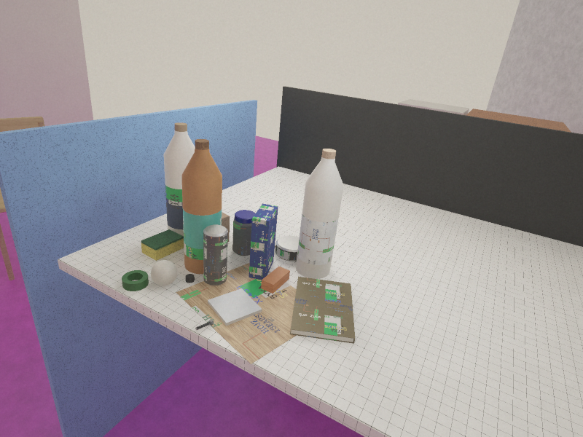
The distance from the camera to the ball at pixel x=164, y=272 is 80.7 centimeters.
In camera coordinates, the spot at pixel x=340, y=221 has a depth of 123.5 centimeters.
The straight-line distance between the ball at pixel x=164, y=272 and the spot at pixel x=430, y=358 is 56.7 centimeters.
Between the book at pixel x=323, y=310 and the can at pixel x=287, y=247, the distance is 23.2 centimeters.
